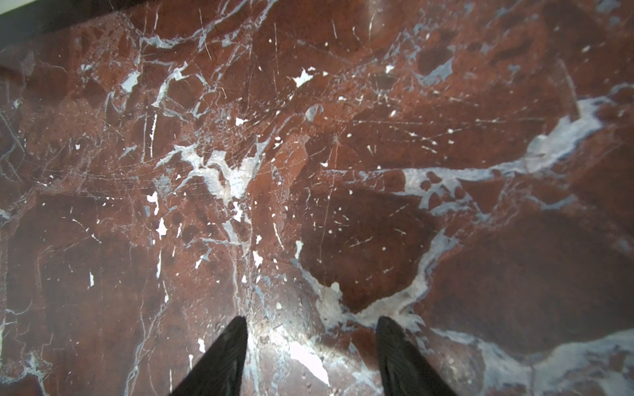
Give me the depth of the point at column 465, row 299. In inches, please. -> Estimated at 4 in.
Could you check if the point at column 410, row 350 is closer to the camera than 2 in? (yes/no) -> No
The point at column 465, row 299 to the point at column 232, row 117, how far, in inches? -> roughly 7 in
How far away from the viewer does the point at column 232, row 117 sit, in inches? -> 6 in, roughly.
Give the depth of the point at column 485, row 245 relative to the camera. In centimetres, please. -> 11 cm or so.
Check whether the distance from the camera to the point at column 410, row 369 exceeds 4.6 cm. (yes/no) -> Yes
